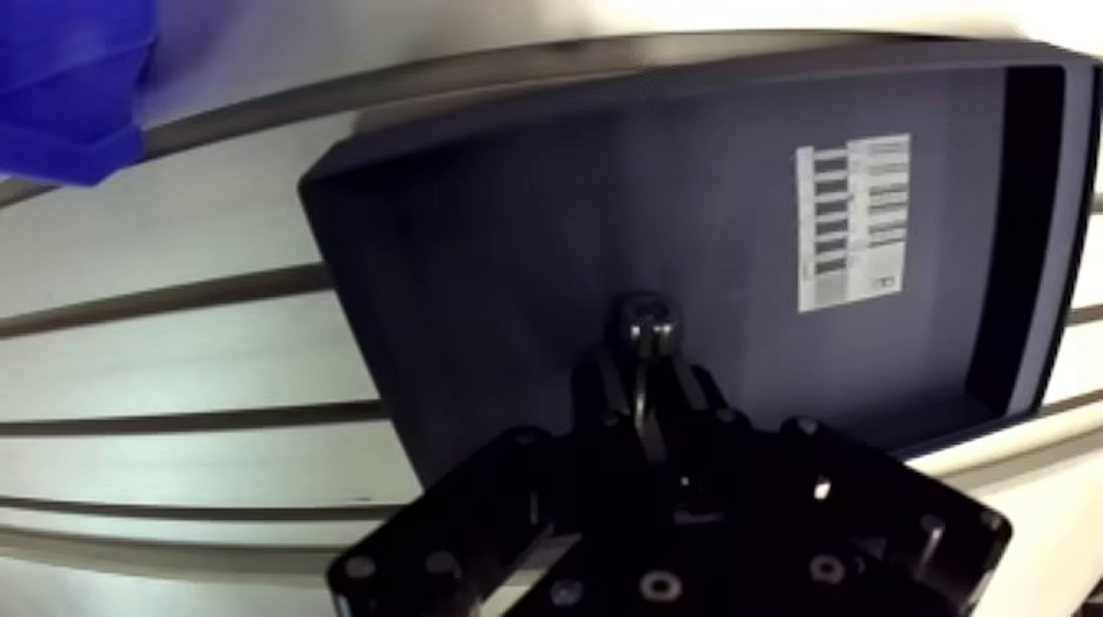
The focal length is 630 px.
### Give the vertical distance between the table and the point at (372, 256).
~0.7 in

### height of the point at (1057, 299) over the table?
~1.2 in

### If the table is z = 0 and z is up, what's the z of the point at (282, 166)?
~0.0 in

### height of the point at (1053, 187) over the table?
~1.1 in

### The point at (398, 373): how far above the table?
~0.9 in

